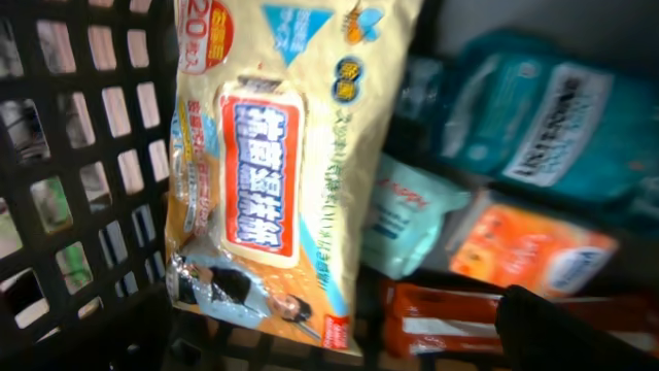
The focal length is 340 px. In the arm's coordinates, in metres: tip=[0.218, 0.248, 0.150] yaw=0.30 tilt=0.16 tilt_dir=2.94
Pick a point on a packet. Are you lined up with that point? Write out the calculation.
Packet: at (415, 196)
Going straight down, the gripper lands at: (351, 197)
Gap right in the image ≈ 0.034 m
Gap up in the image ≈ -0.008 m
Image right, in the arm's axes = (cos(yaw), sin(yaw)) = (cos(0.30), sin(0.30)) = (0.955, 0.296)
Image up, in the arm's axes = (-sin(yaw), cos(yaw)) = (-0.296, 0.955)
Move = gap right · image right + gap up · image up = 0.034 · (0.955, 0.296) + (-0.008) · (-0.296, 0.955) = (0.035, 0.002) m
Target = tip + move = (0.218, 0.248) + (0.035, 0.002) = (0.253, 0.250) m
Distance to move = √(0.035² + 0.002²) = 0.035 m
Lined up (within 0.02 m)? 0.035 ≥ 0.02, so no
